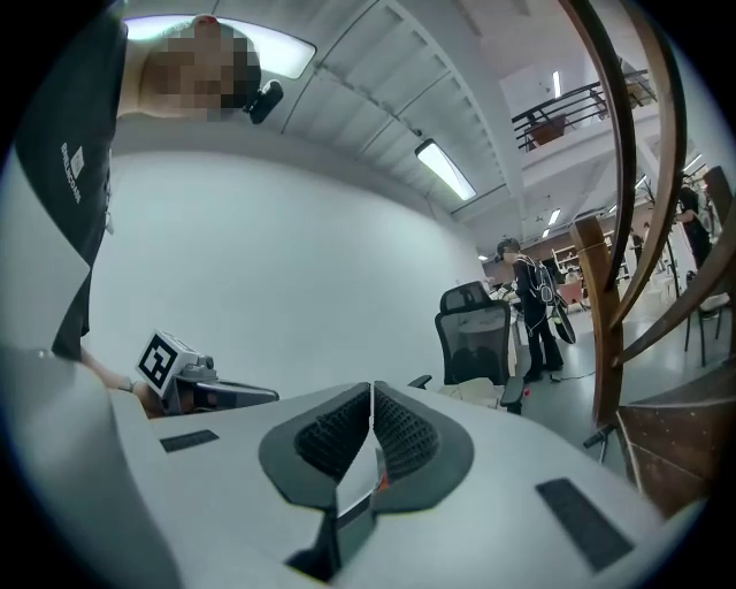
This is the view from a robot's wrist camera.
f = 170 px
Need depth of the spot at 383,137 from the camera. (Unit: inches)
50.4in

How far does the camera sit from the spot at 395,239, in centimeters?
151.3cm

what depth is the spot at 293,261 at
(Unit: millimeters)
866mm

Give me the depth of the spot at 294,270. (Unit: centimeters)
85.8cm

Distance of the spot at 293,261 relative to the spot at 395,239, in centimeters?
95.8cm

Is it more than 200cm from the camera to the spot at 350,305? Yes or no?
no

